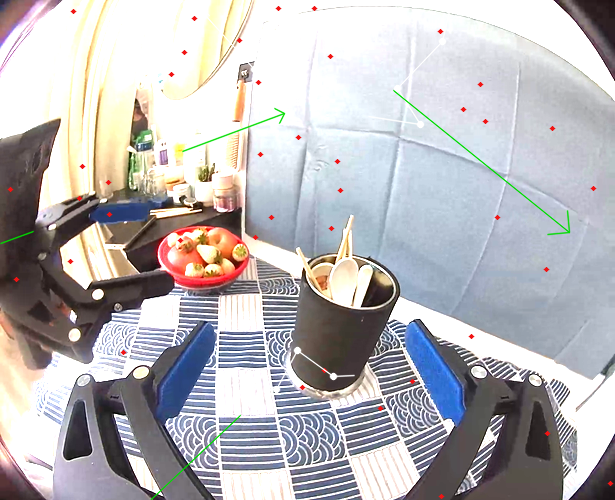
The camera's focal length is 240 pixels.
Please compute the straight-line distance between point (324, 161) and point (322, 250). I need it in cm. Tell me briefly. About 20.2 centimeters, straight-line.
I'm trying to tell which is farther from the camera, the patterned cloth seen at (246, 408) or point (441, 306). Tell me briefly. Point (441, 306) is deeper.
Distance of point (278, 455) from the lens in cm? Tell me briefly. 19.6 centimeters or so.
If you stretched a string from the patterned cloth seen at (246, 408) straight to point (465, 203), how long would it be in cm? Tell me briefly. Around 46.0 centimeters.
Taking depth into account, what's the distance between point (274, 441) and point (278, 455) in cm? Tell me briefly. It's about 2.0 centimeters.
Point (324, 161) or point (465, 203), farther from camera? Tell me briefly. Point (324, 161), by depth.
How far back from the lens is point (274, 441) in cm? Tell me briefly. It's roughly 21.2 centimeters from the lens.
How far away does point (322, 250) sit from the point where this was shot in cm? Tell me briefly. 54.8 centimeters or so.
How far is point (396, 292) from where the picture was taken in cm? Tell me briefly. Approximately 23.4 centimeters.
